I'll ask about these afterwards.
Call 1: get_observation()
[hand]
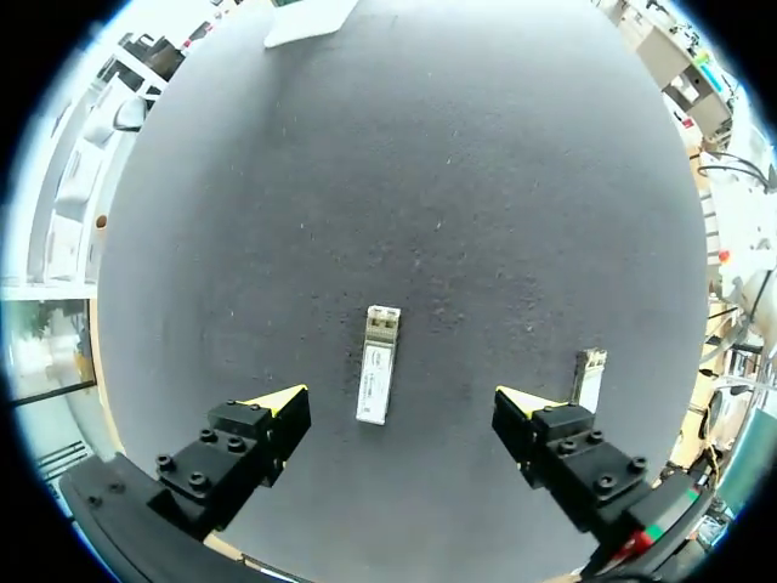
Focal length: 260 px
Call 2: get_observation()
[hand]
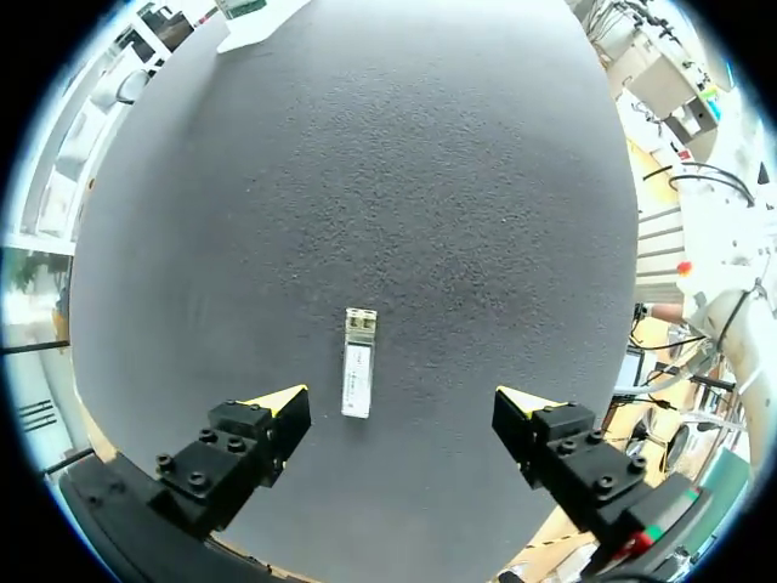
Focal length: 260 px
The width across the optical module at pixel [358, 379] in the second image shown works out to 1.4 cm.
